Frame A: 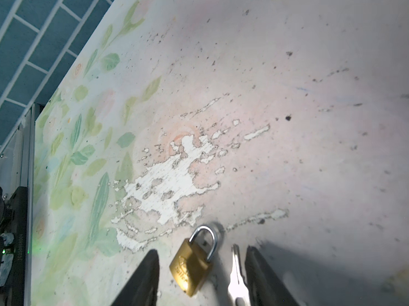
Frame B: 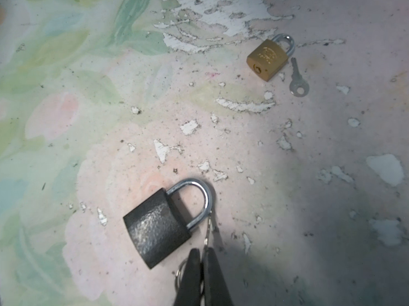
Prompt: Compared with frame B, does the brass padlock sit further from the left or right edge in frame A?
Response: right

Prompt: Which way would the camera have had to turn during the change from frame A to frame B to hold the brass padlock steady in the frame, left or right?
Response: right

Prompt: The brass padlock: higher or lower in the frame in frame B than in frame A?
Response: higher

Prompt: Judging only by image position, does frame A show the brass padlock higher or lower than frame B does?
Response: lower

